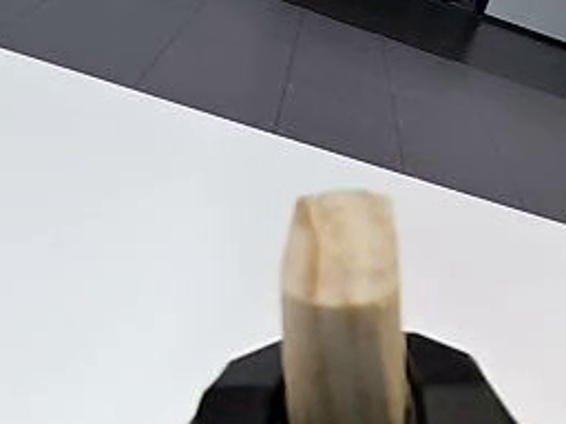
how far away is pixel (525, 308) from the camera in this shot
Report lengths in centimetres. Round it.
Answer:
38 cm
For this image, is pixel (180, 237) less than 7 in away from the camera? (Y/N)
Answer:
N
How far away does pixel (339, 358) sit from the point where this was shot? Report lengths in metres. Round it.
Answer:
0.07 m
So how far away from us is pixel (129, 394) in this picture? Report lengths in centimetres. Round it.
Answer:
25 cm
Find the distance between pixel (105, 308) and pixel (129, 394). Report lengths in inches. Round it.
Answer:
2 in
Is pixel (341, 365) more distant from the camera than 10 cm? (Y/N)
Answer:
N
